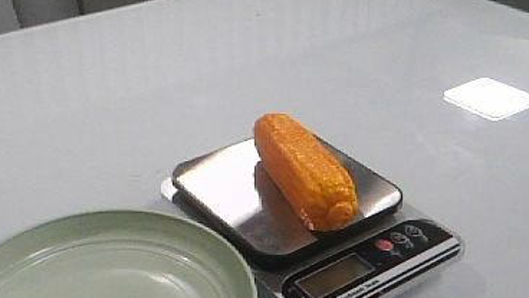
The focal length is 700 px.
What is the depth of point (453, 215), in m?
0.574
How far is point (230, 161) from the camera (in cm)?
56.7
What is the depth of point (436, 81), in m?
0.777
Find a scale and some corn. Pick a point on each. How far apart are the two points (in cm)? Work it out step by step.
Scale: at (335, 274), depth ~ 47.4 cm
Corn: at (309, 176), depth ~ 47.9 cm
Gap in the image plane ~ 6.8 cm
Depth gap = 47.9 - 47.4 = 0.5 cm
Straight-line distance = sqrt(gap in the image plane**2 + depth gap**2) = sqrt(6.8**2 + 0.5**2) = 6.8 cm
